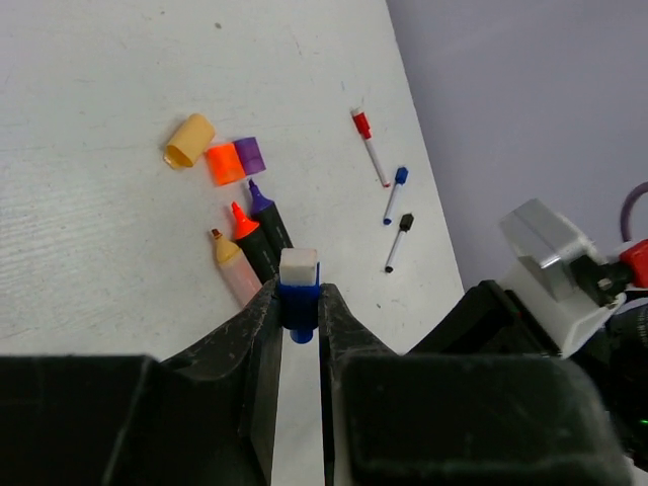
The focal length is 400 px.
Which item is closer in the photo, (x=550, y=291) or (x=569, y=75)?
(x=550, y=291)

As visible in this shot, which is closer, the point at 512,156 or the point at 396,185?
the point at 396,185

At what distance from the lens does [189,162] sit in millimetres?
297

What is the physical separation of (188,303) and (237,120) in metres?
0.169

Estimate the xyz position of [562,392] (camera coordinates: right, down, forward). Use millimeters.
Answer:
(21, 12, 34)

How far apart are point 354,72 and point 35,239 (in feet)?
1.427

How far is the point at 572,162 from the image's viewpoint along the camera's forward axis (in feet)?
1.957

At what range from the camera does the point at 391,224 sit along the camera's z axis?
54.6cm

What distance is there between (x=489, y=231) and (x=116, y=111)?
2.027 feet

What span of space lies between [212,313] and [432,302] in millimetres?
401

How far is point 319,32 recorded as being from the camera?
1.565 feet

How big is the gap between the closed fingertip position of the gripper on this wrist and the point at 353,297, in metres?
0.315

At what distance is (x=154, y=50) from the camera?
0.302m

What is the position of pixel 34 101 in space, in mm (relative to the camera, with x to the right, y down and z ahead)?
(-169, -87, 235)

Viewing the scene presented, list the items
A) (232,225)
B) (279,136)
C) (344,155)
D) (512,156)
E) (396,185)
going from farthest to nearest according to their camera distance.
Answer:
(512,156) → (396,185) → (344,155) → (279,136) → (232,225)

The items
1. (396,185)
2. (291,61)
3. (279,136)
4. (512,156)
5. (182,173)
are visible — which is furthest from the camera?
(512,156)

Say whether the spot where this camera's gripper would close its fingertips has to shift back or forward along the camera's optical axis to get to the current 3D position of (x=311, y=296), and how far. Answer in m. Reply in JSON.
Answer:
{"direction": "back", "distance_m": 0.018}

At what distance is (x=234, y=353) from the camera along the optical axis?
0.082m

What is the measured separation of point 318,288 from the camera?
132 millimetres

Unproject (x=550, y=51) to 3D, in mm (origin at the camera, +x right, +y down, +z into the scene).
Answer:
(338, -283, 568)

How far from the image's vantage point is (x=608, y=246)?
603 mm

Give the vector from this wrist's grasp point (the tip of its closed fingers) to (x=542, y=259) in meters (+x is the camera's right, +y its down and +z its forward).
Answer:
(0.112, -0.011, 0.037)

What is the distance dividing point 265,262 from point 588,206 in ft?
1.749

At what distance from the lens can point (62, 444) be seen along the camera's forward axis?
0.030 m

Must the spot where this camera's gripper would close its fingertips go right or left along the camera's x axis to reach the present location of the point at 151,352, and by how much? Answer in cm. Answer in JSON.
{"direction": "left", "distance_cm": 10.7}

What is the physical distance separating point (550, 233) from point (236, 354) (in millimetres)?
172

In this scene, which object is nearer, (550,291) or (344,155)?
(550,291)
